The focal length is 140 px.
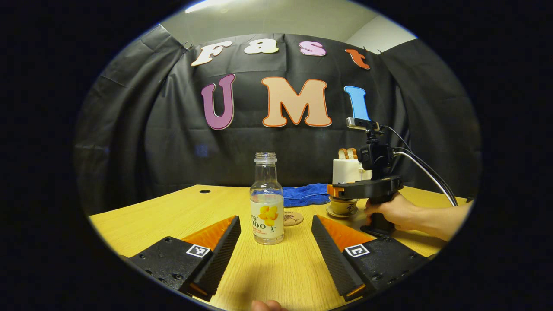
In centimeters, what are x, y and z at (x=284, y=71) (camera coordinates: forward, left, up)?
(64.2, -4.3, 55.6)

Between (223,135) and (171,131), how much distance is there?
36.1 cm

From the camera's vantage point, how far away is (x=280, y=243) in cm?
22.0

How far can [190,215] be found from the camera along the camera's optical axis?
32.0 centimetres

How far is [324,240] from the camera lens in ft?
0.30

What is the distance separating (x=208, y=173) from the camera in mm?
686

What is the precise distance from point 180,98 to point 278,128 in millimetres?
656

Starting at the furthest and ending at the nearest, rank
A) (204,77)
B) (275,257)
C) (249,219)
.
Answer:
(204,77) → (249,219) → (275,257)

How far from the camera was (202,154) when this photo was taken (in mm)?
674

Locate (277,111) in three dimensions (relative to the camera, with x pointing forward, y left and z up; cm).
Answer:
(64.1, -0.5, 25.5)

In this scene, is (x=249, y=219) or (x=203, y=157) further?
(x=203, y=157)

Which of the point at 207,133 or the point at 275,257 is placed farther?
the point at 207,133

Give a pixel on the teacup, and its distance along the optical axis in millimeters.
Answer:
(342, 206), 293 millimeters

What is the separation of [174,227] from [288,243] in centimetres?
27.6

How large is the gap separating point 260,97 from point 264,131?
0.21 meters

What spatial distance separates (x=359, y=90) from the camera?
63.9cm

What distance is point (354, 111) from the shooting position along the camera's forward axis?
25.54 inches

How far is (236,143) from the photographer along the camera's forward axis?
66.8cm
